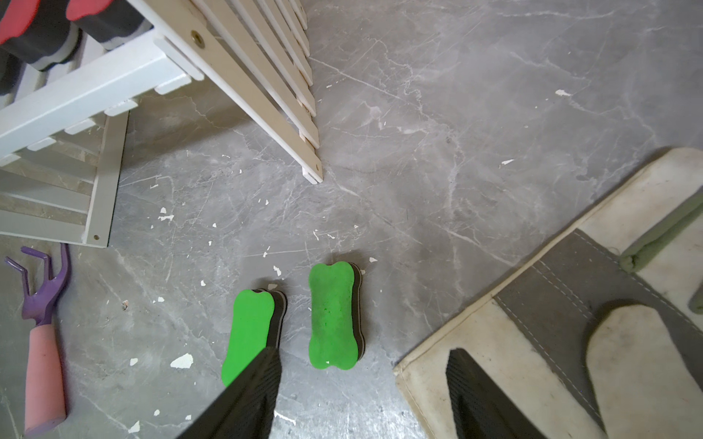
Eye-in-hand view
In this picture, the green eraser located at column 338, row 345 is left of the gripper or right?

Left.

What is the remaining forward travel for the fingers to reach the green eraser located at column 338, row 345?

6.1 centimeters.

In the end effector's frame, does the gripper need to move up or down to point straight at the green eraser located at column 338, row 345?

Down.

